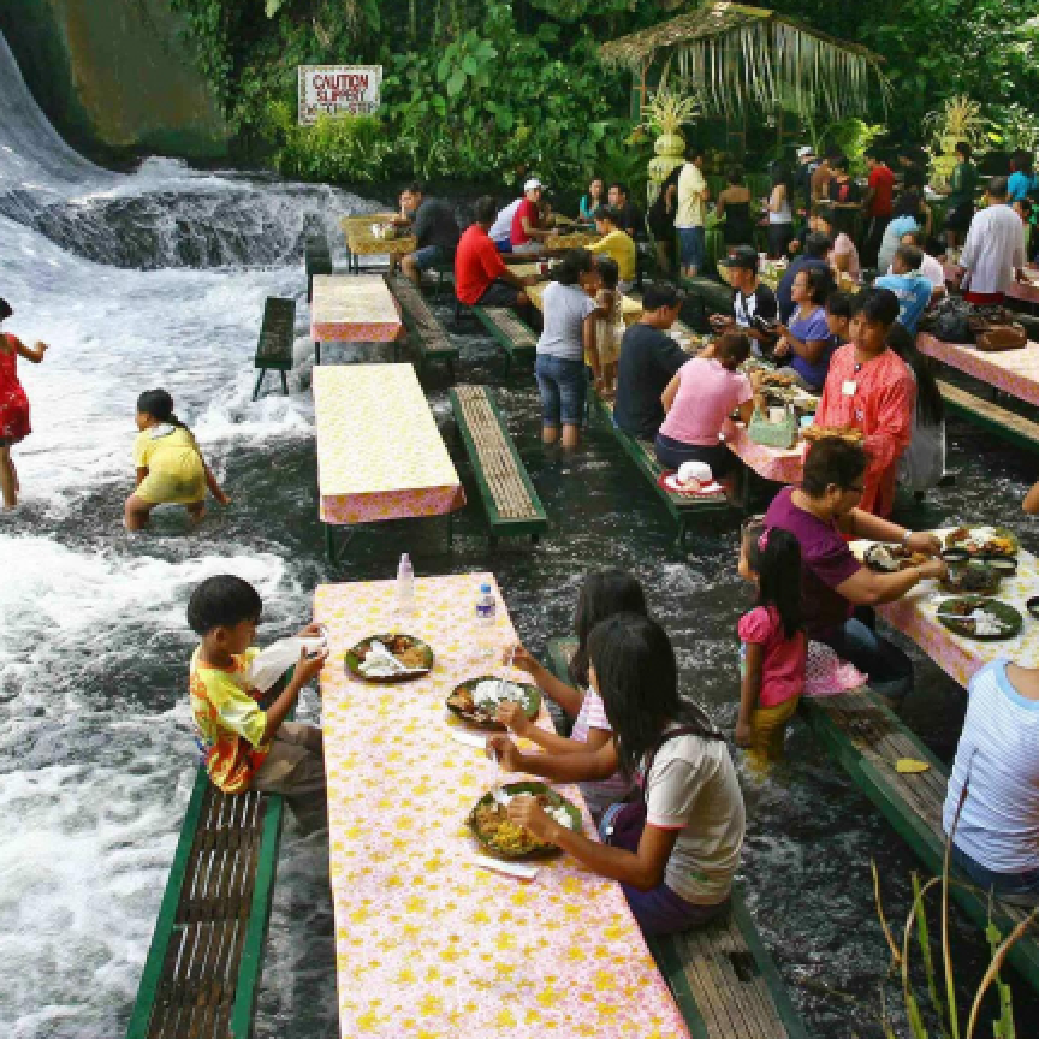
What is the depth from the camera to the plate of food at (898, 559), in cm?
600.4
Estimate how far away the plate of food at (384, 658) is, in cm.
516.6
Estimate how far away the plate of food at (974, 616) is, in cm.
554.7
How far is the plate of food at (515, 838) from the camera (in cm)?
407.0
